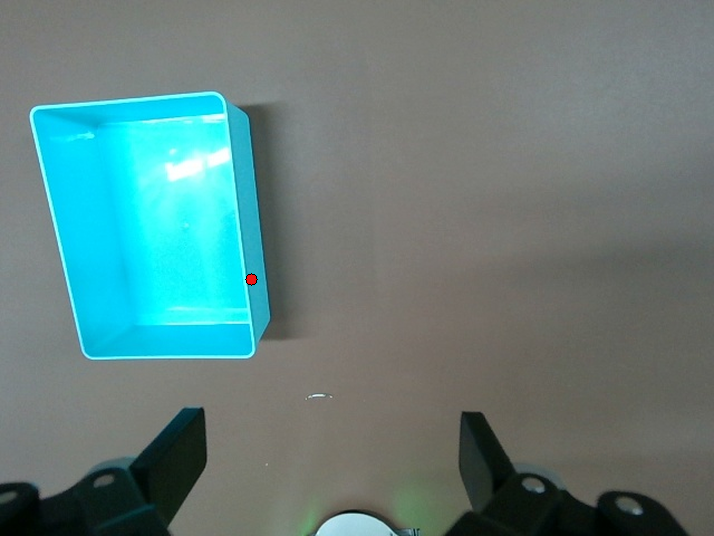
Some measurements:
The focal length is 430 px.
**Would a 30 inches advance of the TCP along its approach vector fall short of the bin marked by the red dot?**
Nope.

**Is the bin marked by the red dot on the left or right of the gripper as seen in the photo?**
left

